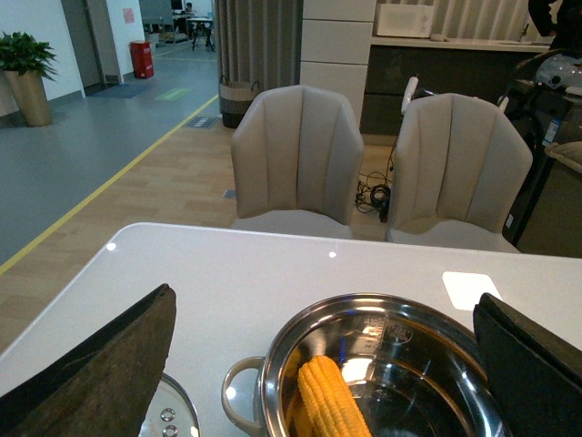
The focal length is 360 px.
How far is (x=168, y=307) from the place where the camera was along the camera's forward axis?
9.5cm

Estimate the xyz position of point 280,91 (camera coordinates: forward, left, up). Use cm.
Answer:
(134.7, 3.5, 49.2)

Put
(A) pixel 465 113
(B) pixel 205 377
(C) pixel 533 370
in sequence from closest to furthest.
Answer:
1. (C) pixel 533 370
2. (B) pixel 205 377
3. (A) pixel 465 113

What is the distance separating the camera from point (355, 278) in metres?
0.673

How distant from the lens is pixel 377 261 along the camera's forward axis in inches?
28.24

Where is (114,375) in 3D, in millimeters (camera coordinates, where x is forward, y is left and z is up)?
(71, 35, -30)

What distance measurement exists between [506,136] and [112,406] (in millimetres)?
1442

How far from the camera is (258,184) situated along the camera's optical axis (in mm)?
1410

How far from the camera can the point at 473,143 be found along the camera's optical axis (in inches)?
50.92

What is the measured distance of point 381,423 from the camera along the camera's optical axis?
15.78 inches

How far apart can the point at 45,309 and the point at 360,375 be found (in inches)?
19.69

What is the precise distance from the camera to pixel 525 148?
1214mm

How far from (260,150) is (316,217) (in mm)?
332

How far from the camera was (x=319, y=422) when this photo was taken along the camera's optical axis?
0.332 metres

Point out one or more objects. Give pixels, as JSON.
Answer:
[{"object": "glass lid", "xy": [171, 414]}]

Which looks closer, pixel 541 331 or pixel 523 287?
pixel 541 331

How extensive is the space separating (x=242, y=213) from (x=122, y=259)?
28.93 inches

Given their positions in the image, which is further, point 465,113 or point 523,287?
point 465,113
